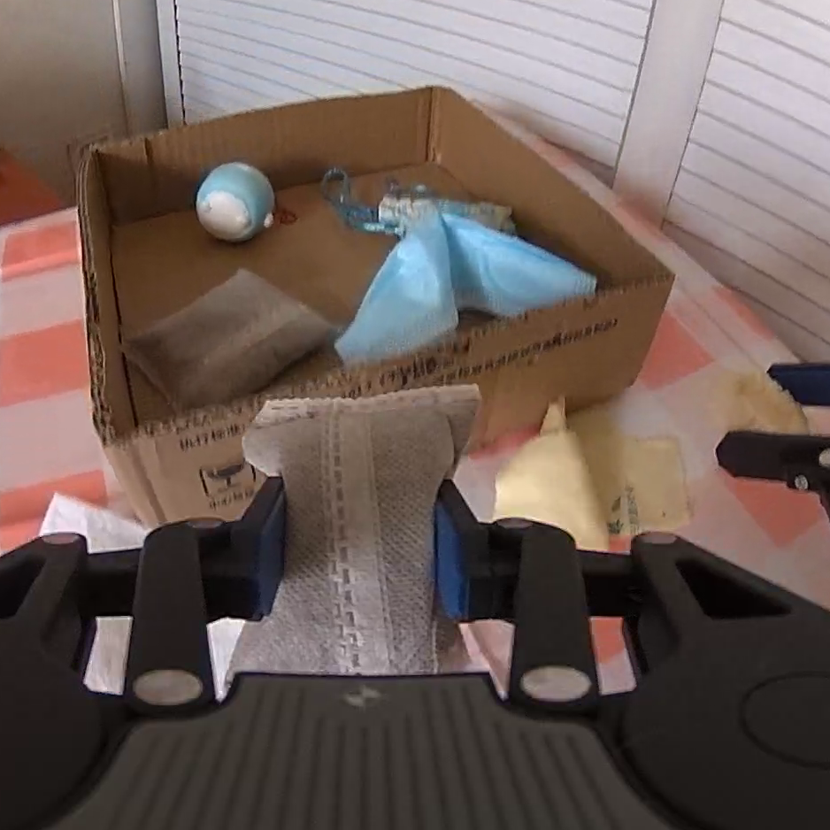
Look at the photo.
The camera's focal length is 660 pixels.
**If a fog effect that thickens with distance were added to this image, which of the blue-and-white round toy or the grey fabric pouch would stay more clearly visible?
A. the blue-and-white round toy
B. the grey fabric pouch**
B

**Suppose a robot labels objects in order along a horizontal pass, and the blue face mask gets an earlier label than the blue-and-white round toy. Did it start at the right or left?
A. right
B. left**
A

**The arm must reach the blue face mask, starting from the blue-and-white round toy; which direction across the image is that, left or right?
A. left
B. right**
B

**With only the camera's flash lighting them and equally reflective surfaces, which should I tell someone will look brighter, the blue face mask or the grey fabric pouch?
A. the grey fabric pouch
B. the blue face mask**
A

